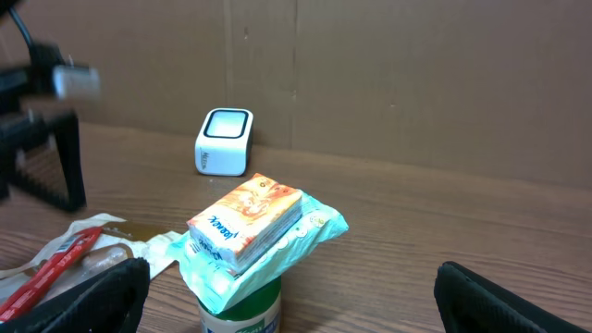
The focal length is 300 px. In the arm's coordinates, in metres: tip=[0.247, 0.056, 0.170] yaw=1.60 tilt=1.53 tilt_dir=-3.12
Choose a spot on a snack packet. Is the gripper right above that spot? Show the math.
Snack packet: pixel (220, 288)
Going straight down, the gripper lands: below the picture
Gap right in the picture ≈ -0.044 m
Gap up in the picture ≈ 0.068 m
Picture right, in the arm's axes = (cos(yaw), sin(yaw)) = (cos(1.60), sin(1.60)) = (-0.029, 1.000)
Picture up, in the arm's axes = (-sin(yaw), cos(yaw)) = (-1.000, -0.029)
Move = gap right × picture right + gap up × picture up = -0.044 × (-0.029, 1.000) + 0.068 × (-1.000, -0.029) = (-0.067, -0.046) m
Target = tip + move = (0.247, 0.056) + (-0.067, -0.046) = (0.180, 0.010) m
Distance to move = √((-0.067)² + (-0.046)²) = 0.081 m
Lined up (within 0.02 m)? 0.081 ≥ 0.02, so no
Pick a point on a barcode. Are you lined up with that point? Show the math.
Barcode: pixel (65, 246)
Going straight down, the gripper lands: below the picture
Gap right in the picture ≈ -0.234 m
Gap up in the picture ≈ 0.170 m
Picture right, in the arm's axes = (cos(yaw), sin(yaw)) = (cos(1.60), sin(1.60)) = (-0.029, 1.000)
Picture up, in the arm's axes = (-sin(yaw), cos(yaw)) = (-1.000, -0.029)
Move = gap right × picture right + gap up × picture up = -0.234 × (-0.029, 1.000) + 0.170 × (-1.000, -0.029) = (-0.163, -0.239) m
Target = tip + move = (0.247, 0.056) + (-0.163, -0.239) = (0.084, -0.183) m
Distance to move = √((-0.163)² + (-0.239)²) = 0.289 m
Lined up (within 0.02 m)? 0.289 ≥ 0.02, so no
